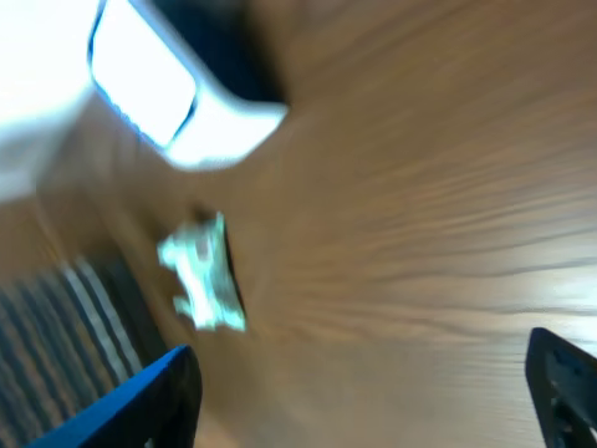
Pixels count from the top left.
Please report the left/right offset of the pale green packet at pixel (x=193, y=253) from the gripper. Use cm.
Answer:
16.3 centimetres to the left.
Distance from the jaw tips to the pale green packet at pixel (x=193, y=253) along the approach axis? Use cm.
Answer:
Roughly 28.9 centimetres.
